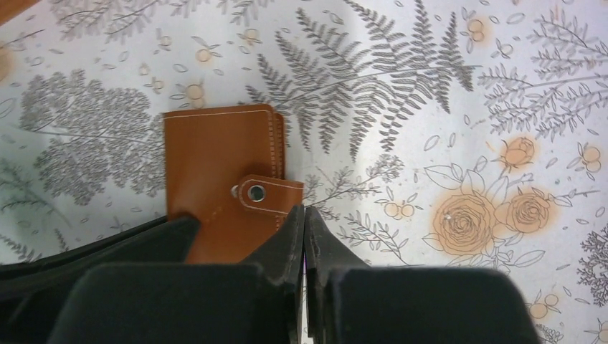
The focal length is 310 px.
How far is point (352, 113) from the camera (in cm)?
20.0
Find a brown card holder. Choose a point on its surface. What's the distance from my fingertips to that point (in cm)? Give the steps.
Where the fingertips would meet: at (305, 213), depth ≈ 14.9 cm
Brown card holder: at (224, 141), depth ≈ 18.8 cm
Ahead = object depth - fingertip depth = 18.8 - 14.9 = 3.9 cm
Right of the fingertips ≈ -4.9 cm
Down from the fingertips ≈ -3.9 cm
Distance = √(ahead² + right² + down²) = √(3.9² + (-4.9)² + (-3.9)²) = 7.4 cm
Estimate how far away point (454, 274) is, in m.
0.03
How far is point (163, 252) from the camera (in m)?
0.18
